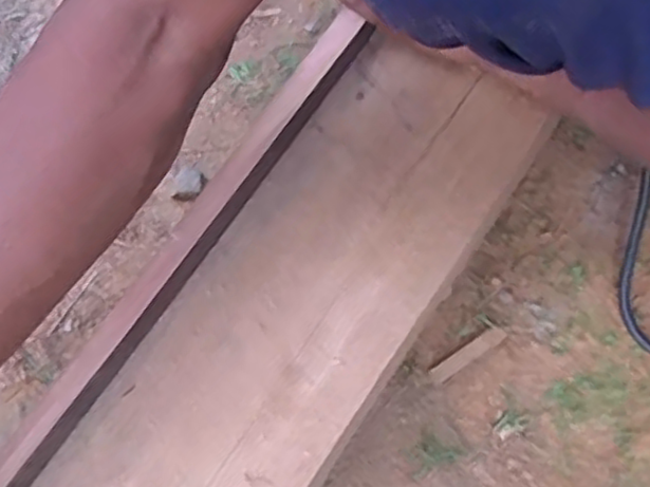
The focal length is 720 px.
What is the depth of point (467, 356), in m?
0.486
